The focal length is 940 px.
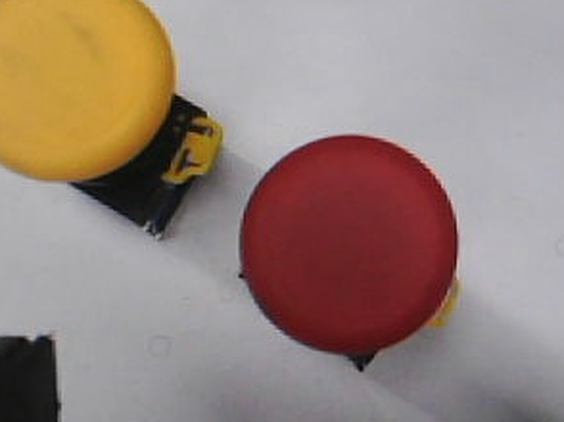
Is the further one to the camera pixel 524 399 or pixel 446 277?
pixel 524 399

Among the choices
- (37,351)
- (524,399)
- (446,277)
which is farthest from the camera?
(524,399)

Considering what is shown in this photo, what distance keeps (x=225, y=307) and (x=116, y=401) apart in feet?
0.11

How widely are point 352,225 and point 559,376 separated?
9.5cm

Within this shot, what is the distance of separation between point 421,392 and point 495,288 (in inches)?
1.25

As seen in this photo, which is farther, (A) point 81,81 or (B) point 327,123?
(B) point 327,123

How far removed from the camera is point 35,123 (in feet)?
0.55

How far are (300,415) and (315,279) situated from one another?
7.9 centimetres

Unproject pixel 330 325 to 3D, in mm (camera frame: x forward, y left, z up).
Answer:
(159, -8, -19)

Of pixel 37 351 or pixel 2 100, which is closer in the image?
pixel 37 351

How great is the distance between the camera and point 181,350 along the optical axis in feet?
0.77

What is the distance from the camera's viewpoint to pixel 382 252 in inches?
6.34

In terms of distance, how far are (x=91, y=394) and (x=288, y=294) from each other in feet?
0.30

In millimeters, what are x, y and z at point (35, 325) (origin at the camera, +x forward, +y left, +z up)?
(236, 59, -27)

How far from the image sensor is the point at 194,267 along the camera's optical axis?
9.34 inches

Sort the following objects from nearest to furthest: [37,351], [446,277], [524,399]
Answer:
[37,351] → [446,277] → [524,399]

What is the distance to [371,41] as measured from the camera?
24.7 cm

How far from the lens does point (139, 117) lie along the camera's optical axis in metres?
0.17

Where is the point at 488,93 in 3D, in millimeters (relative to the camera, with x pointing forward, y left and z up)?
(243, -54, 31)

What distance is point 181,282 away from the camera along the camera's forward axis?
23.7 cm

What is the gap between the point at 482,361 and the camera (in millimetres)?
230

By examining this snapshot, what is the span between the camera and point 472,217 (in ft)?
0.78

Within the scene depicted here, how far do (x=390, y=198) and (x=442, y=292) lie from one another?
0.73 inches
